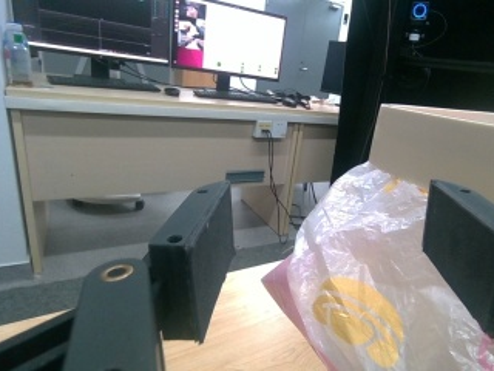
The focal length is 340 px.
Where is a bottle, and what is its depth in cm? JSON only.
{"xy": [16, 47], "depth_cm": 109.2}
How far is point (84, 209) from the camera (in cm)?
183.8
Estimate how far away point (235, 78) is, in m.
1.940
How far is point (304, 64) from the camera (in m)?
4.797
